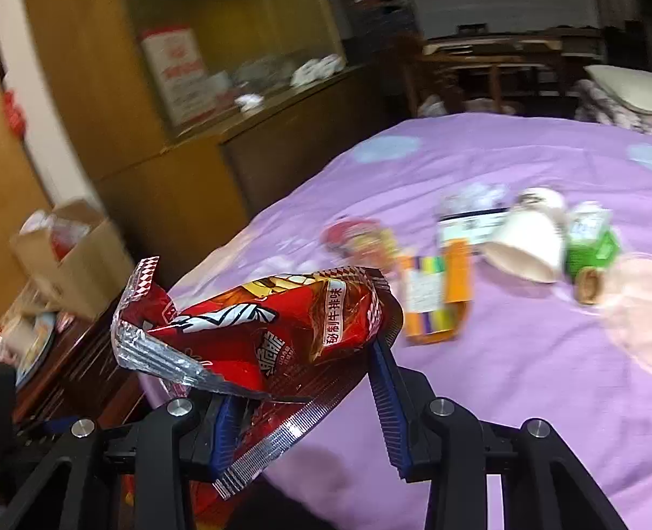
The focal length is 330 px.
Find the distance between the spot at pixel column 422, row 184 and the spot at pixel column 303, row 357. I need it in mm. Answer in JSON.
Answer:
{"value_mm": 455}
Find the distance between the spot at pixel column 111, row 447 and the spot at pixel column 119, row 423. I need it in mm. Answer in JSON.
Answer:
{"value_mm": 890}
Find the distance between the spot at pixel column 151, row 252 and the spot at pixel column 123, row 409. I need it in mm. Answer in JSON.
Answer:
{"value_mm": 447}
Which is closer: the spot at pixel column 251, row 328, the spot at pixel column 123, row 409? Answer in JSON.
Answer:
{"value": "spot at pixel column 251, row 328"}
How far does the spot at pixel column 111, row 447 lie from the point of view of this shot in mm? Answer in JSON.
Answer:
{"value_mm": 60}
